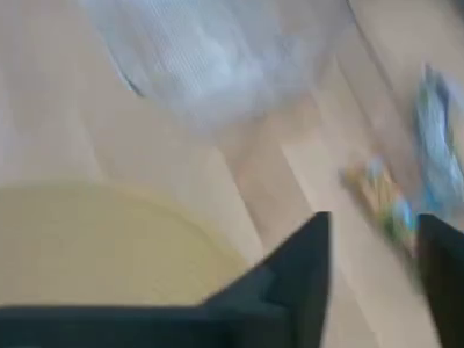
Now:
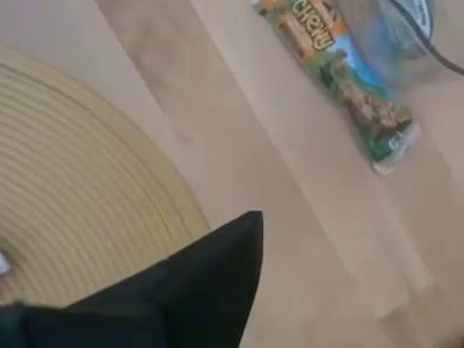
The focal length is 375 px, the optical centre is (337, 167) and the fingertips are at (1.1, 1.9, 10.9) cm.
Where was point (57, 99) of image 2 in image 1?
[190, 234]
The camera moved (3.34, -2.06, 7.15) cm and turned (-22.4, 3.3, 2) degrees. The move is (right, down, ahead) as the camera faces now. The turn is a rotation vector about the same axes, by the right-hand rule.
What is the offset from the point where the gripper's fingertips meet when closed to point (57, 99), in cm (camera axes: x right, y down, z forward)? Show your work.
Match in image 1: (190, 234)
Lens distortion: small
With the camera's turn undone = (190, 234) rotated by (22.4, -3.3, -2) degrees = (163, 91)
Shift in x = 163 − 57 = 106 px
Pixels from centre = 163 − 337 = -174 px
Depth = (focal length × move right − pixels from centre × move ahead) ÷ shift = (375 × 3.34 − (-174) × 7.15) ÷ 106 = (1252.5 − (-1244.1)) ÷ 106 = 2496.6 ÷ 106 = 23.6 cm
Right of the camera ≈ -17.9 cm
Down from the camera ≈ -4.3 cm
From the fingertips = (right, down, depth) − fingertips = (-17.9, -4.3, 23.6) − (1.1, 1.9, 10.9) = (-19.0, -6.2, 12.7) cm
Between the fingers? no
